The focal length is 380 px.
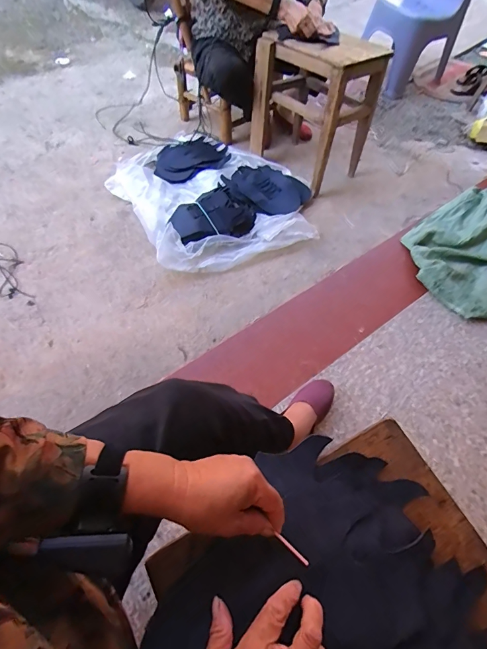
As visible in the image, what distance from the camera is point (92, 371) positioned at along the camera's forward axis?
0.966 m

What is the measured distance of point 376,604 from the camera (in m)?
0.359

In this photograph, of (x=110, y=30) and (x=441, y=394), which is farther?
(x=110, y=30)

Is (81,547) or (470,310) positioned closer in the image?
(81,547)

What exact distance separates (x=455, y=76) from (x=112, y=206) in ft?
6.136

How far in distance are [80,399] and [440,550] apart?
806 mm

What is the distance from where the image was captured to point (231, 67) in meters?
1.310

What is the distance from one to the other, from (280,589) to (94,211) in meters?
1.296

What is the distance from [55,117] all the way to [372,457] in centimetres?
189.5

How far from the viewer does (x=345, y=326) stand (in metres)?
1.048

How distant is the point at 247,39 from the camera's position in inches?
53.09

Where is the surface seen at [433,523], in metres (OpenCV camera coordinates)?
(0.213, 0.224, 0.425)

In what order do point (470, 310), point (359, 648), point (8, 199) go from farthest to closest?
point (8, 199) > point (470, 310) > point (359, 648)

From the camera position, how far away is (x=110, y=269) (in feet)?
3.962

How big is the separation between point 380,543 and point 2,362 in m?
1.019

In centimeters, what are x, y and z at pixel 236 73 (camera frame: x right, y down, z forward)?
(-2.5, -89.1, 134.6)

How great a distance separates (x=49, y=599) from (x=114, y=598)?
0.075 metres

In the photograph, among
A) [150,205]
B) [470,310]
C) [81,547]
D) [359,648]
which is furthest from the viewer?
[150,205]

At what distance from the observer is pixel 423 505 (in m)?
0.432

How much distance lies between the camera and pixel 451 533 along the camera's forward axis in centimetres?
42.2

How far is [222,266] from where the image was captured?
1170mm

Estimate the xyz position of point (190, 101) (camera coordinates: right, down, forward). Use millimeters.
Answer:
(-226, -961, 1631)

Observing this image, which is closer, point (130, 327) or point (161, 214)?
point (130, 327)
